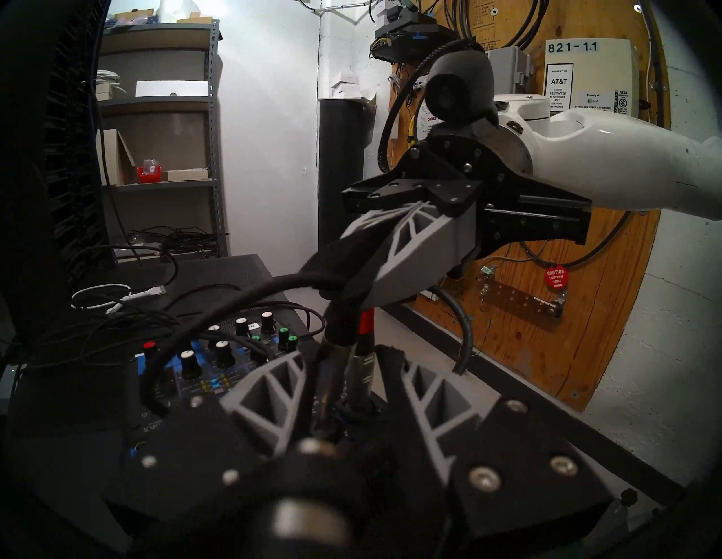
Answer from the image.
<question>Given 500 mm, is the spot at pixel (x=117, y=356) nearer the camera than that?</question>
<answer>yes</answer>
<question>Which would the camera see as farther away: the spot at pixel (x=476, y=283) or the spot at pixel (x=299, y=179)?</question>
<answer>Farther: the spot at pixel (x=299, y=179)</answer>
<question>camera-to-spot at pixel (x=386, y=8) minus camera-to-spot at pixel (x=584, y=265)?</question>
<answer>361 mm.</answer>
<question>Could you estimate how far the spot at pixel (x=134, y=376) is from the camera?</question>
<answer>About 185 mm.</answer>
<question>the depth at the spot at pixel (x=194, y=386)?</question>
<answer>182 mm, roughly.</answer>
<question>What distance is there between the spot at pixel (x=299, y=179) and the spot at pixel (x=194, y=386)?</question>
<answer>It comes to 1747 mm.</answer>
